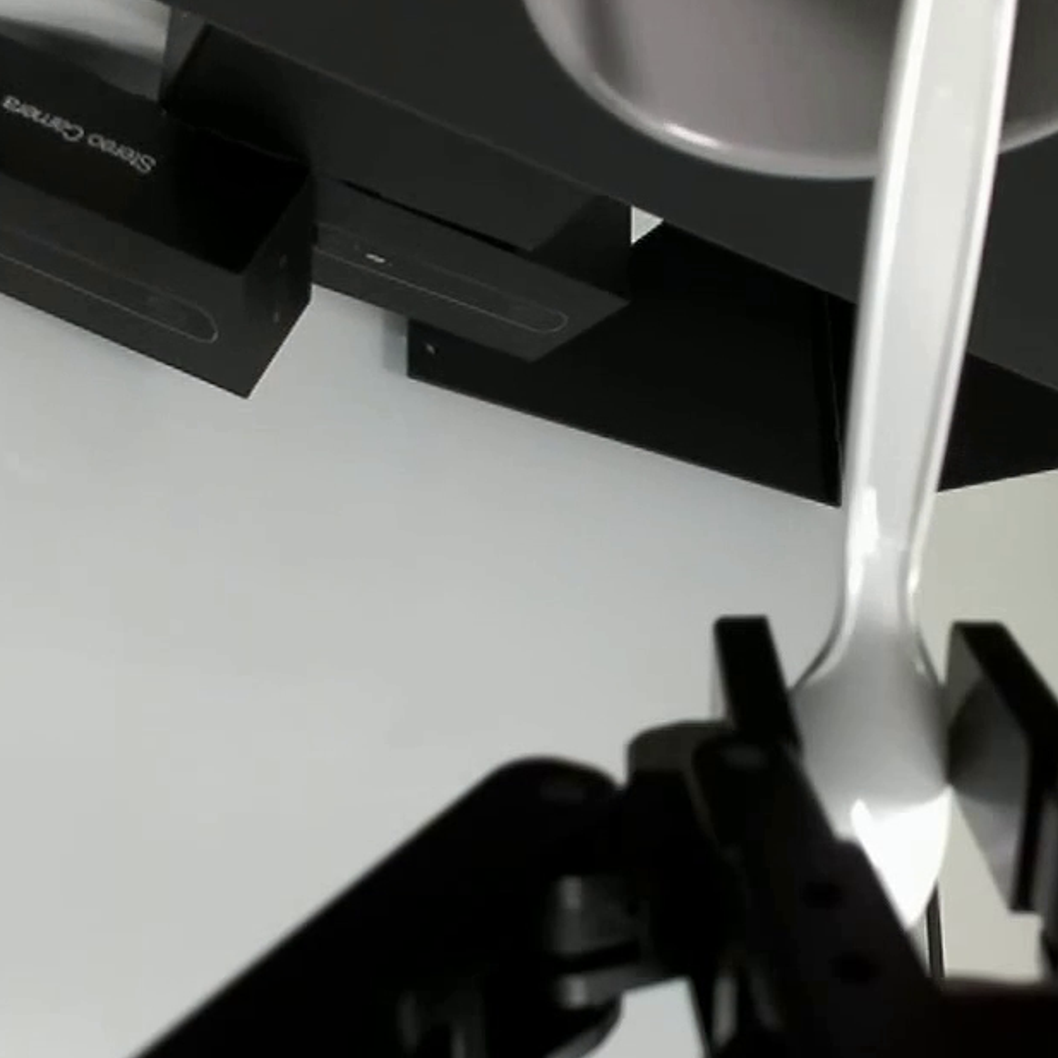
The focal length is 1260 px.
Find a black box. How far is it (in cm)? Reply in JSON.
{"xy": [45, 186], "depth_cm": 57.4}
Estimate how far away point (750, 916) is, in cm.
9.5
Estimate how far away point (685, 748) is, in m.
0.14
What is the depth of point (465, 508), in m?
0.85
